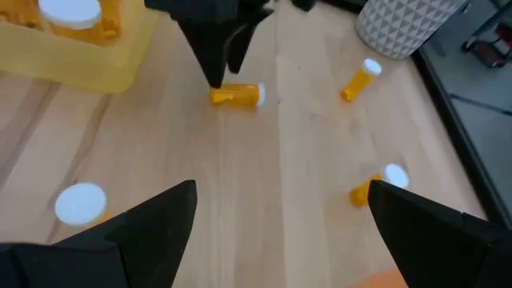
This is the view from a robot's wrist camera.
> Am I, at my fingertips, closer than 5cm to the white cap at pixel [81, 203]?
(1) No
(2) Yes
(1) No
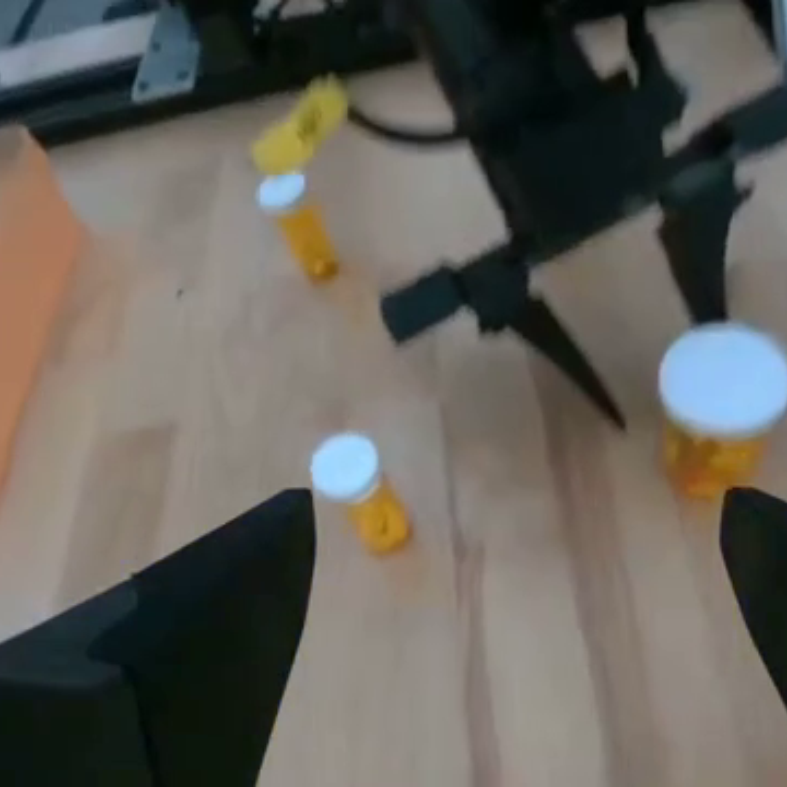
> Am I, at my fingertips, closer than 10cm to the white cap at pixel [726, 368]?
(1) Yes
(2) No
(2) No
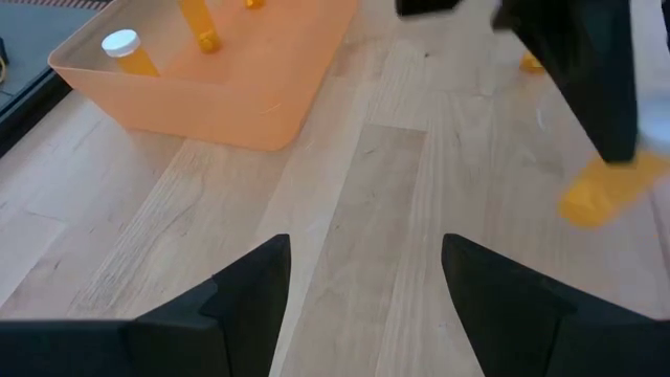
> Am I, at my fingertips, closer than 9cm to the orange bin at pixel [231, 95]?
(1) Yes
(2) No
(2) No
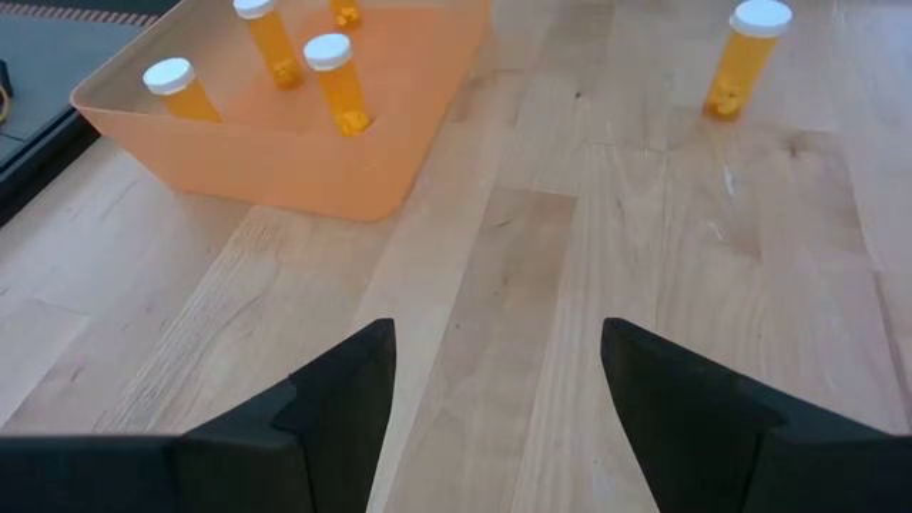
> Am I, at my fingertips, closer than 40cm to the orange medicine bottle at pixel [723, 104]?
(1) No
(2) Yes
(2) Yes
